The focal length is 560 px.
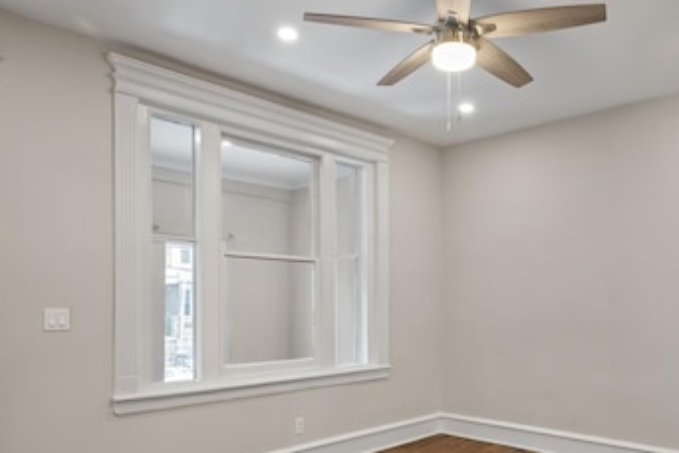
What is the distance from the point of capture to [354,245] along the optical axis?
5.22m

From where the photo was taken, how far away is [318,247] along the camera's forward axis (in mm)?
4749

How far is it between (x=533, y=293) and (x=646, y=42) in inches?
87.0

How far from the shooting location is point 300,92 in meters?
4.44

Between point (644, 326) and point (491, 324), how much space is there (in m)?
1.42

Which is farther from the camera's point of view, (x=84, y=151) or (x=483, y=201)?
(x=483, y=201)

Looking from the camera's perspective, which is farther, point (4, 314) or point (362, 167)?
point (362, 167)

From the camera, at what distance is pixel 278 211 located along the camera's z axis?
533cm

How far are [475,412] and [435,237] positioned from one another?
5.69 ft

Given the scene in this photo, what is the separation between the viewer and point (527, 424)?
4588mm

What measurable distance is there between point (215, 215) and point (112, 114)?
2.75ft

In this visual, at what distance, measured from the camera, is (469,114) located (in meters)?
4.63

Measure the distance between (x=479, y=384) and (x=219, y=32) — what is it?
3.54 metres

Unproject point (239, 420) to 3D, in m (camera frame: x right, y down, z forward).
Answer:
(-0.69, 1.37, 3.99)

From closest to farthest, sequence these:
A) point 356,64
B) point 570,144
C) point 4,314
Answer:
point 4,314, point 356,64, point 570,144

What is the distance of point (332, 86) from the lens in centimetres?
426

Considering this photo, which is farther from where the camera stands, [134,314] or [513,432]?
[513,432]

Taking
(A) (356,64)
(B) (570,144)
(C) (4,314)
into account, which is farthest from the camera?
(B) (570,144)

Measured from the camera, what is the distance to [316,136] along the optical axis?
15.5ft

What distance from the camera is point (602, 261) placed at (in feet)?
13.9

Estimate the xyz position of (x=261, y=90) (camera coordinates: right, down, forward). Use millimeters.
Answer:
(-525, -954, 4418)

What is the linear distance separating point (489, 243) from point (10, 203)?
11.7 feet

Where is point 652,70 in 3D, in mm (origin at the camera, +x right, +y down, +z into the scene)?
(2062, -1025, 3593)
